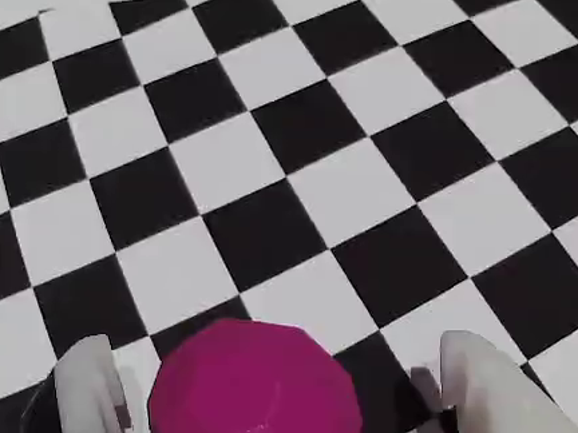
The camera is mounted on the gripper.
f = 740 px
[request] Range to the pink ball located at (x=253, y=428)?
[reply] 9.7 centimeters.
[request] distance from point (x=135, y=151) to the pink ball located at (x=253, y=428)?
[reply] 8.4 centimeters.
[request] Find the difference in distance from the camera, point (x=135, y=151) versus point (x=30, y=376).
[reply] 2.7 centimeters.
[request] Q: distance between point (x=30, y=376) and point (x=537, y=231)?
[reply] 10.6 centimeters.
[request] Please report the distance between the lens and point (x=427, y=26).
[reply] 17.3 centimeters.
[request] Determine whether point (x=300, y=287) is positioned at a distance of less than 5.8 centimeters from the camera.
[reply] Nope.
